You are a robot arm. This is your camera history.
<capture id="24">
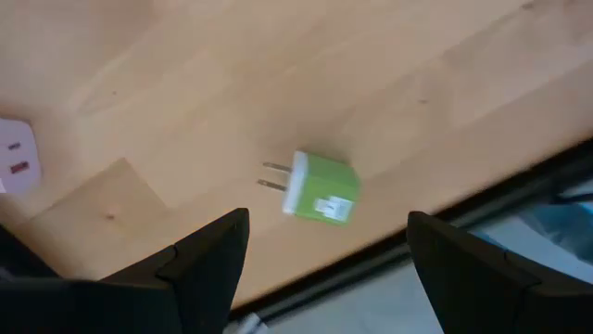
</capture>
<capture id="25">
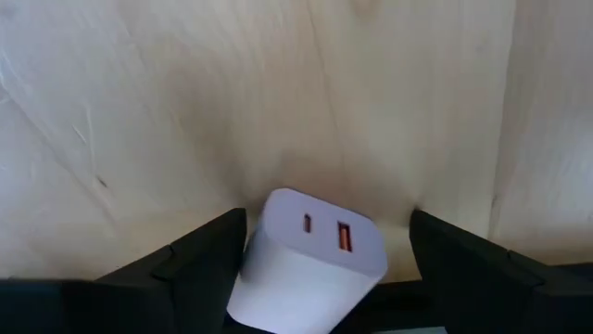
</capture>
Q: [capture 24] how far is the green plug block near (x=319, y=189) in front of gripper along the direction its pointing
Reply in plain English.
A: 6 centimeters more.
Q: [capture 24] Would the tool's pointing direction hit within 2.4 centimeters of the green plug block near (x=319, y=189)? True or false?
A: true
